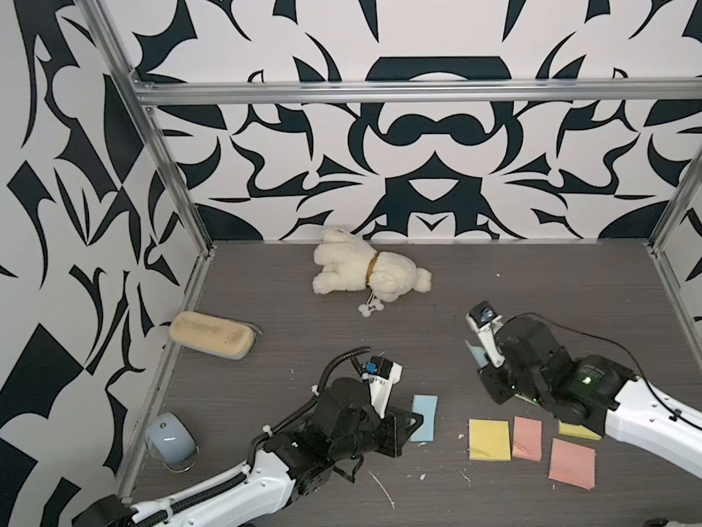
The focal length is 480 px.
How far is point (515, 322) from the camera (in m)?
0.62
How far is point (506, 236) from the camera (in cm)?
126.1
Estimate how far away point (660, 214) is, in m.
1.20
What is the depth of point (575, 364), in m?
0.61
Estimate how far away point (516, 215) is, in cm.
121.9
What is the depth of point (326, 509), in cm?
82.6
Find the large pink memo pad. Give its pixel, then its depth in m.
(569, 462), 0.866 m
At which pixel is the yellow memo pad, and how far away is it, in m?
(487, 440), 0.903 m
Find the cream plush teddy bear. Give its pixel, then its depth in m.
(343, 258), 1.054 m
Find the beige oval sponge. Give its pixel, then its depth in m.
(203, 332), 0.997 m
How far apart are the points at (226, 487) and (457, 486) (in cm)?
46.3
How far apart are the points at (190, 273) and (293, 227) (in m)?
0.29
